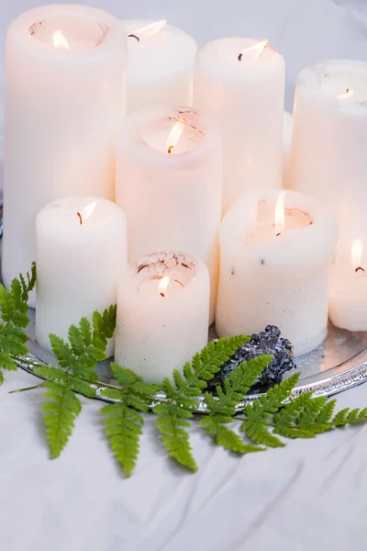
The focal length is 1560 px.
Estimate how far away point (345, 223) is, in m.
1.080
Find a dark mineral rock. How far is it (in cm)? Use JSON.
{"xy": [255, 351], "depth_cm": 97.8}
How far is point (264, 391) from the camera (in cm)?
98.7
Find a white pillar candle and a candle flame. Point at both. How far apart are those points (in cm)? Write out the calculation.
White pillar candle: at (172, 184), depth: about 100.3 cm
Candle flame: at (280, 213), depth: about 102.1 cm
Gap in the image plane: about 7.3 cm
Depth gap = 102.1 - 100.3 = 1.8 cm
Straight-line distance = sqrt(gap in the image plane^2 + depth gap^2) = sqrt(7.3^2 + 1.8^2) = 7.5 cm
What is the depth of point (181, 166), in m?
0.999
